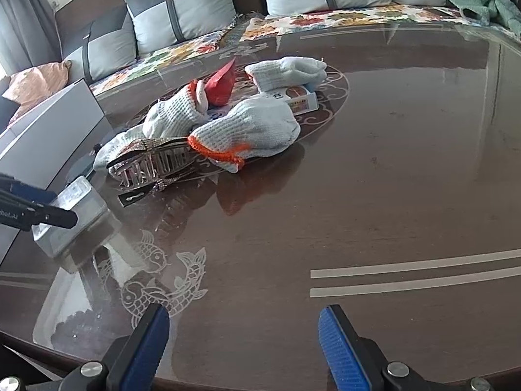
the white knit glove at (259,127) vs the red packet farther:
The red packet.
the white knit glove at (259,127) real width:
4.9 centimeters.
